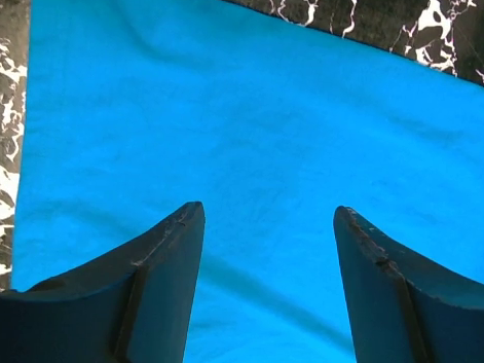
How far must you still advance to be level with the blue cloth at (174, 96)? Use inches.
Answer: The blue cloth at (174, 96) lies ahead of the gripper tips, along the gripper axis, by 4.4 in.
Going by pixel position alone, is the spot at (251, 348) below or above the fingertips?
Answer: In the frame, the spot at (251, 348) is below the fingertips.
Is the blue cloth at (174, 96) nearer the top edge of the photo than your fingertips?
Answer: Yes.
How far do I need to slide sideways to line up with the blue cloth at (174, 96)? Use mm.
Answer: The TCP must translate sideways to align with the blue cloth at (174, 96), by 62 mm left.
